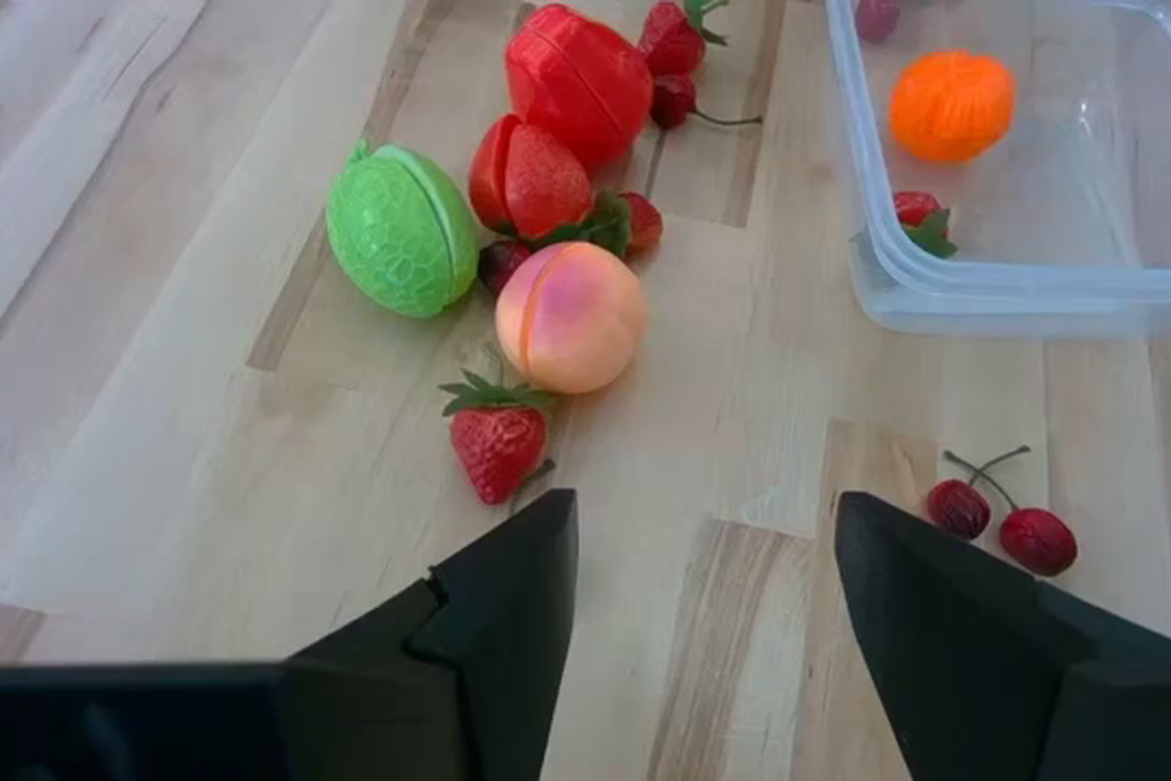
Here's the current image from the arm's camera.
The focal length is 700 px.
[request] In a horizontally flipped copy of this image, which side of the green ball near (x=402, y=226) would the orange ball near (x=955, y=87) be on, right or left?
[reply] Left
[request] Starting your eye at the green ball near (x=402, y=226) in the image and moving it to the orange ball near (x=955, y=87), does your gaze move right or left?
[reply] Right
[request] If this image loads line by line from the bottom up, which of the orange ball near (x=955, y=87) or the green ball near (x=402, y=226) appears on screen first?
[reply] The green ball
